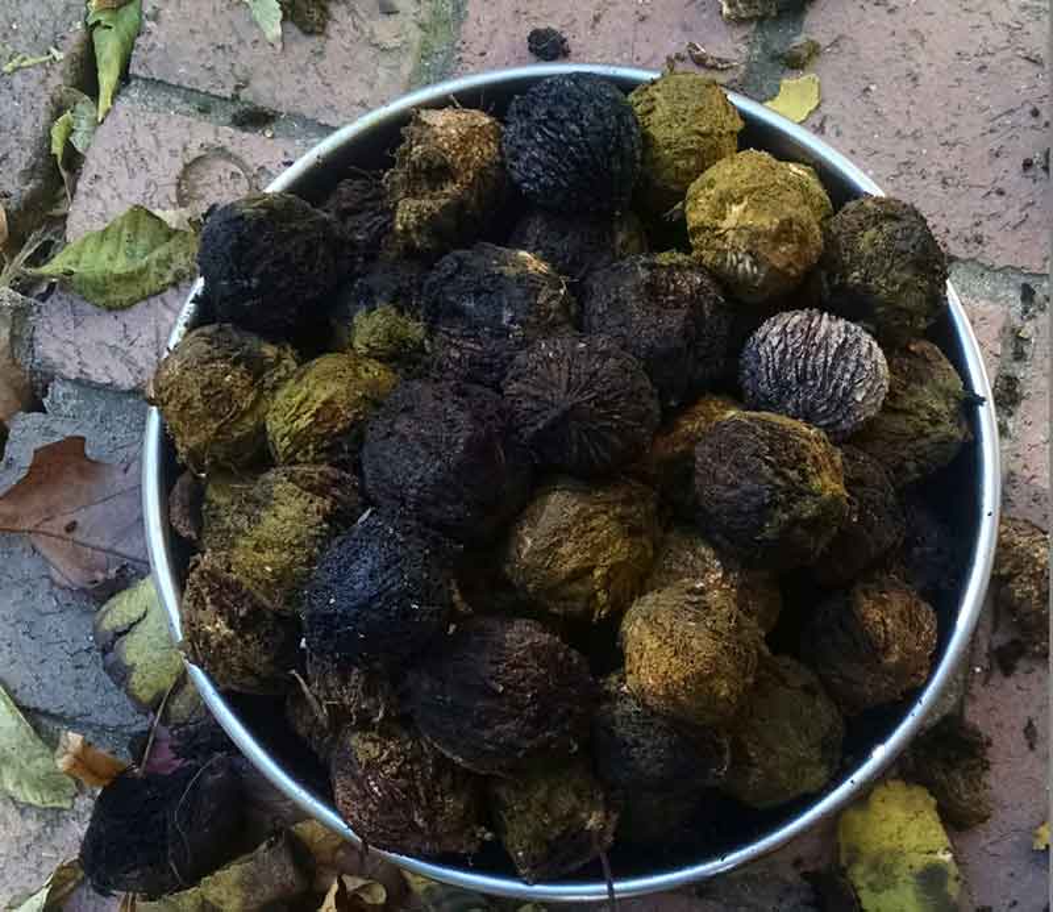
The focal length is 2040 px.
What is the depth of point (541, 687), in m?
0.563
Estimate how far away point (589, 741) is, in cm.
58.3
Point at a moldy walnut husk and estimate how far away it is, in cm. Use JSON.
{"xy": [503, 695], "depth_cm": 56.0}
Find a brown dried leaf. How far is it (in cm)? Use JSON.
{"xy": [86, 761], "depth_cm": 70.4}
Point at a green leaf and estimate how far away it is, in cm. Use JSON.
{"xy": [125, 261], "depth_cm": 73.8}
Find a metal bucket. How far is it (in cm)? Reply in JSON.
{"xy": [669, 861], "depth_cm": 60.8}
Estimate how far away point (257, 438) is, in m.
0.606
